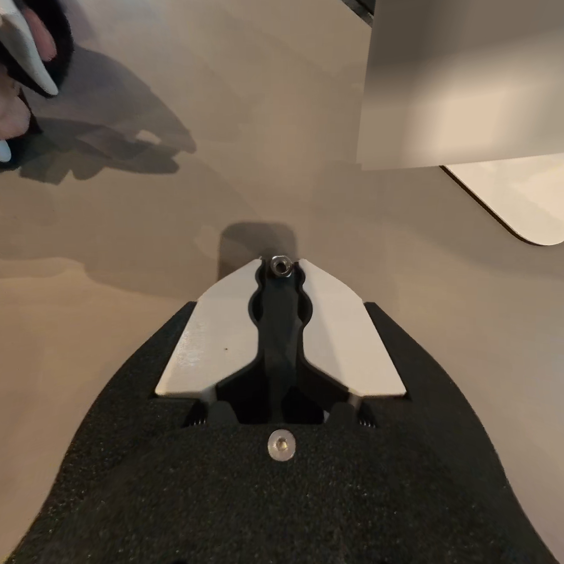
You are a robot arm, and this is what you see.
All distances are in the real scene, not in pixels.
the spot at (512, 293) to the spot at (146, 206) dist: 0.250 m
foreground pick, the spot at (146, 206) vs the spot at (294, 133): the spot at (146, 206)
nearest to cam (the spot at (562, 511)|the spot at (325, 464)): the spot at (325, 464)
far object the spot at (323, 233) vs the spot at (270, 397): the spot at (323, 233)
